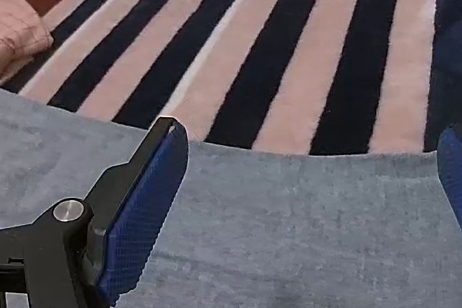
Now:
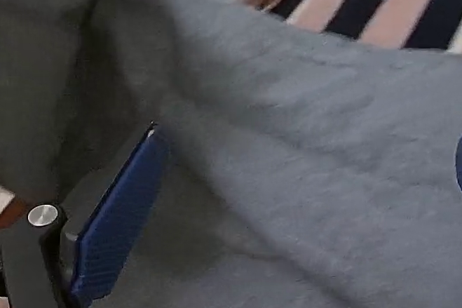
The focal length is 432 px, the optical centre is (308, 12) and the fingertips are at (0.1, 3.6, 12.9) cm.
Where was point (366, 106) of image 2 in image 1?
[44, 174]
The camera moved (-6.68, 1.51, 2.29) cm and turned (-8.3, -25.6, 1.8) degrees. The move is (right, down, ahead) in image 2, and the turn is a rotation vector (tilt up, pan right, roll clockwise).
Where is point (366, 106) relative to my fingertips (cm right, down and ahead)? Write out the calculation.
Match in image 1: (44, 174)
Lens distortion: too large to triangulate
Estimated depth ≈ 20.7 cm
Right of the camera = (x - centre x) · depth / focal length = (366 - 308) · 20.7 / 432 = 2.8 cm
Down from the camera = (y - centre y) · depth / focal length = (106 - 12) · 20.7 / 432 = 4.5 cm
Offset = (right, down, depth) - fingertips = (2.8, 4.5, 20.7) - (0.1, 3.6, 12.9) = (2.7, 0.9, 7.8) cm
Between the fingers? no
